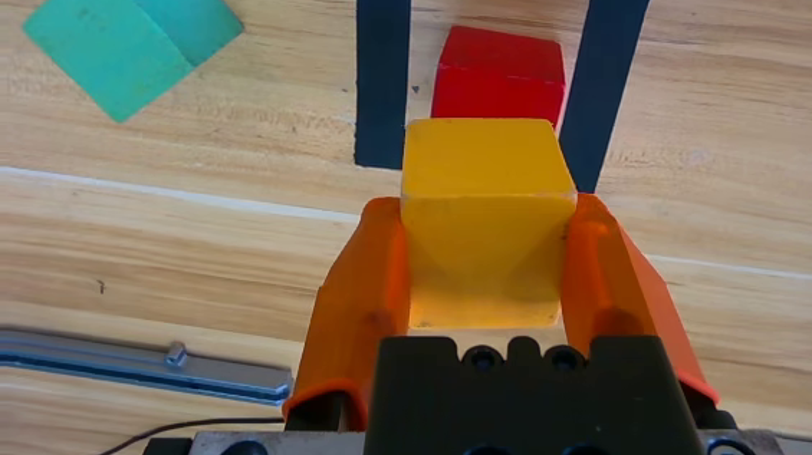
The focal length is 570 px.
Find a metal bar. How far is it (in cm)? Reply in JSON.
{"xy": [174, 371], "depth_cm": 30.9}
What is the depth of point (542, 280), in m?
0.14
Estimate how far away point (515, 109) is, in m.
0.17
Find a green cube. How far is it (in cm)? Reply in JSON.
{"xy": [135, 19], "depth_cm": 17.0}
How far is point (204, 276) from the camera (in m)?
0.28
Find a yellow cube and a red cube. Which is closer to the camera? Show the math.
Yellow cube: pixel (490, 195), depth ~ 12.7 cm
Red cube: pixel (493, 73), depth ~ 16.9 cm
Compare the depths: 12.7 < 16.9
Closer to the camera: yellow cube
